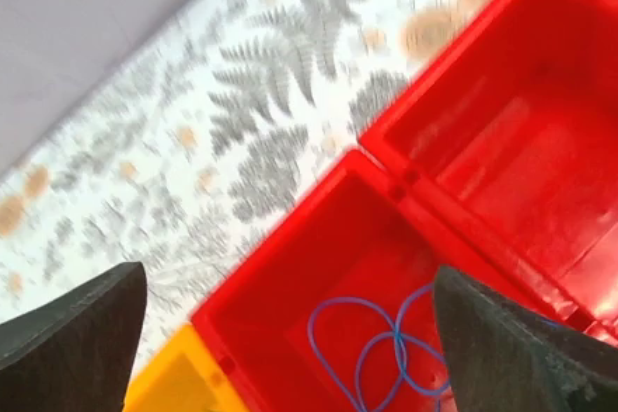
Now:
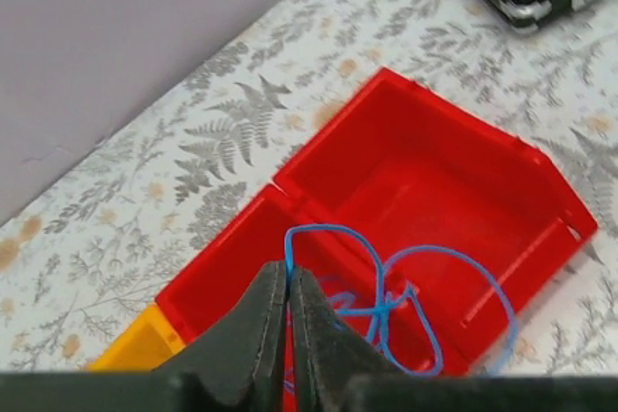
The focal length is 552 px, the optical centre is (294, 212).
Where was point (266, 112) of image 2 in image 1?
[332, 27]
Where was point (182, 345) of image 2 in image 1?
[234, 396]
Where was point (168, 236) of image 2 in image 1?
[205, 200]
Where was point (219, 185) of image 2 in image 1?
[270, 131]
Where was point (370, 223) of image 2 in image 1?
[494, 195]
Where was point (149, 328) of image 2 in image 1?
[184, 361]
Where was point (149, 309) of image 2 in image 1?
[182, 331]
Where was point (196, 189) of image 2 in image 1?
[240, 137]
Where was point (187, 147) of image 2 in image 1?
[224, 77]
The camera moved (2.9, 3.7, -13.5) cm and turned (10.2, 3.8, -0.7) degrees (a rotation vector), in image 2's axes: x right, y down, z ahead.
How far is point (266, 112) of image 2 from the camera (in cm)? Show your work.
In image 1: (332, 27)
Lens distortion: small
Corrected for the turn = (332, 27) rotated by (-10.2, -3.8, 0.7) degrees = (296, 132)
Shift in x = 296 − 266 = 30 px
Pixels from centre = 296 − 294 = 2 px
Depth = (focal length × move right − pixels from centre × move ahead) ÷ shift = (552 × 2.9 − 2 × (-13.5)) ÷ 30 = (1600.8 − (-27)) ÷ 30 = 1627.8 ÷ 30 = 54.3 cm
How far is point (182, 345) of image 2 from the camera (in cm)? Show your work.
In image 1: (234, 396)
Lens distortion: small
Corrected for the turn = (234, 396) rotated by (-10.2, -3.8, 0.7) degrees = (187, 515)
Shift in y = 515 − 345 = 170 px
Pixels from centre = 515 − 212 = 303 px
Depth = (focal length × move down − pixels from centre × move ahead) ÷ shift = (552 × 3.7 − 303 × (-13.5)) ÷ 170 = (2042.4 − (-4090.5)) ÷ 170 = 6132.9 ÷ 170 = 36.1 cm
